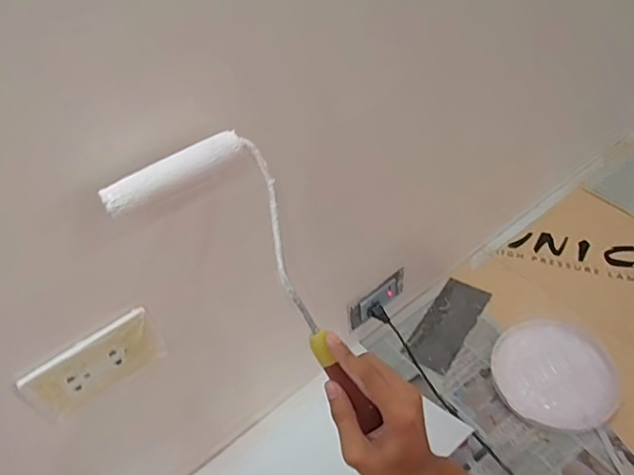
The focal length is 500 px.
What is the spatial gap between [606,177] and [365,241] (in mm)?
532

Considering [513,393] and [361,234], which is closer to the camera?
[513,393]

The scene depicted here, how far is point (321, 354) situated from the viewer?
42.2cm

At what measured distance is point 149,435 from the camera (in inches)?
26.41

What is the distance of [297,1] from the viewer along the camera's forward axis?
853 millimetres

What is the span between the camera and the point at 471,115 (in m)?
0.914

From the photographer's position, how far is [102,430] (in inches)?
25.71

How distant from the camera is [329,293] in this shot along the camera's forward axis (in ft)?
2.876

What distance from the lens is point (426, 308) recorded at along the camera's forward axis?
84.6 centimetres

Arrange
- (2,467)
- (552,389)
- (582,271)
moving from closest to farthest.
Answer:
(2,467) → (552,389) → (582,271)

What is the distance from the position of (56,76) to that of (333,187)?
0.483 meters

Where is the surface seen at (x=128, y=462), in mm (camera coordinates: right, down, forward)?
(-251, 300, 664)

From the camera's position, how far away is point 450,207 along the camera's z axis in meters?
0.944

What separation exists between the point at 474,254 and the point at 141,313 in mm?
642

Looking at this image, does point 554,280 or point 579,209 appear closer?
point 554,280

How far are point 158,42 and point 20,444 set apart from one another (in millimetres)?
606

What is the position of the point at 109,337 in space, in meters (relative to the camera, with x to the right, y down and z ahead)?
(-0.193, 0.093, 0.465)

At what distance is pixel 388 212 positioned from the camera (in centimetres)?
93.6

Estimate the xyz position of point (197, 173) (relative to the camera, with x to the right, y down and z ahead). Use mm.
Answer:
(-91, -49, 382)

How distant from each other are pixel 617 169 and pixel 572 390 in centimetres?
53.1

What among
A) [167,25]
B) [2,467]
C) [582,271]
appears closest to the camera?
[2,467]

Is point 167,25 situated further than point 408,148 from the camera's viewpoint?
No

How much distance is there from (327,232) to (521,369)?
388mm
